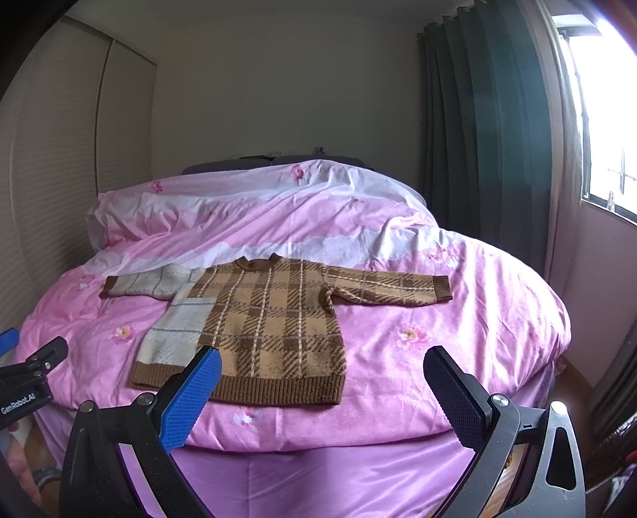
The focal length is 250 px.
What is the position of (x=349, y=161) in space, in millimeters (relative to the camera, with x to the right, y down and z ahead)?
(273, -1125, 2278)

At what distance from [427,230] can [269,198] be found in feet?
1.896

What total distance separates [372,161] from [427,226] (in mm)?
2031

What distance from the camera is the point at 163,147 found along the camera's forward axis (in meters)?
1.992

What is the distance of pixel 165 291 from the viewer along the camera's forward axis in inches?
20.58

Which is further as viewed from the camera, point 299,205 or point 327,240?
point 299,205

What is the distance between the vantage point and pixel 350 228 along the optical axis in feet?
2.520

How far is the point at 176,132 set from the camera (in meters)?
1.962

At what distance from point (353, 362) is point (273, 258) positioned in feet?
1.306

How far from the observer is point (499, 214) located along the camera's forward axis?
1.347 metres

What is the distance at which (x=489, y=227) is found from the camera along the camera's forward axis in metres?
1.464

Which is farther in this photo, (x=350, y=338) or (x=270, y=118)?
(x=270, y=118)

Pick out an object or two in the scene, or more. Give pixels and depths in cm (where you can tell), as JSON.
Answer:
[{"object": "bright window", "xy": [605, 120]}, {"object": "purple sheet", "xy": [319, 478], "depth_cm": 23.7}]

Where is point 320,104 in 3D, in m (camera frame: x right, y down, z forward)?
(-0.021, -1.761, 2.133)

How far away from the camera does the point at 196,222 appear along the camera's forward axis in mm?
843

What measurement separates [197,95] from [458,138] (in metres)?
2.634

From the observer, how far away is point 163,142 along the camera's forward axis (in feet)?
6.447

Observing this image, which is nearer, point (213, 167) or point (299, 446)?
point (299, 446)
